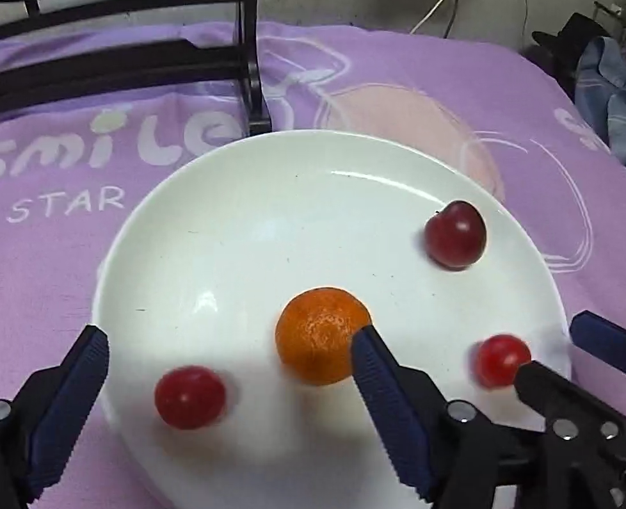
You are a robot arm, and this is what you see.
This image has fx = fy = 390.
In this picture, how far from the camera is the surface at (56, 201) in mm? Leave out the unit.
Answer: 220
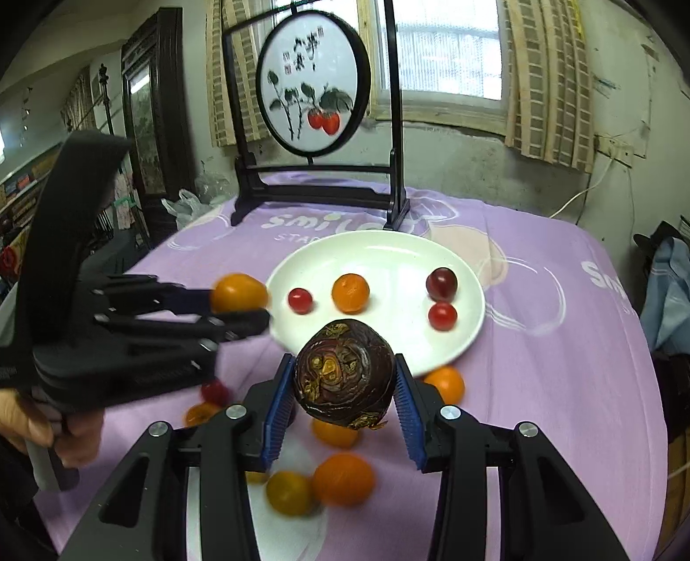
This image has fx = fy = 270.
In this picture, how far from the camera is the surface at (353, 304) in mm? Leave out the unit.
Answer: 296
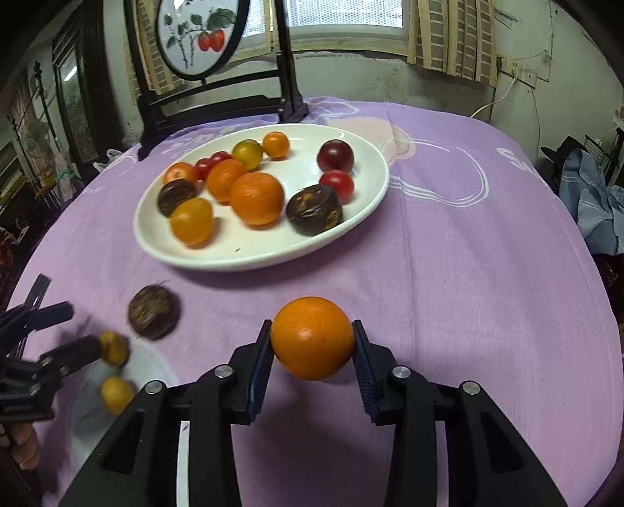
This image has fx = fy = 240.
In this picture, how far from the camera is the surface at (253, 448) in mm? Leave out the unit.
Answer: 100
